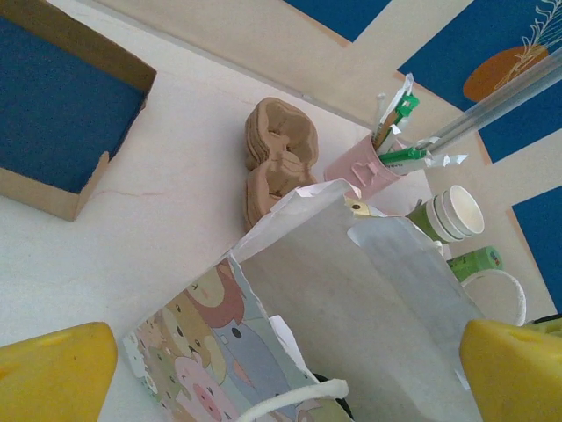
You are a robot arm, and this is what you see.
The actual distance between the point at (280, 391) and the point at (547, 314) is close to 72.0 centimeters.
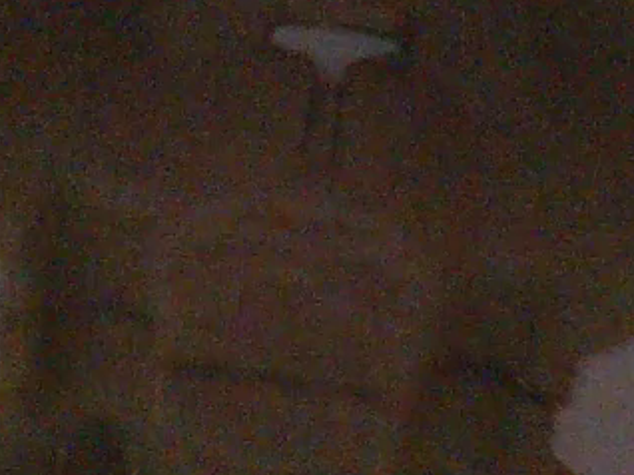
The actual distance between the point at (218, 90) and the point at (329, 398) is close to 4.0 centimeters.
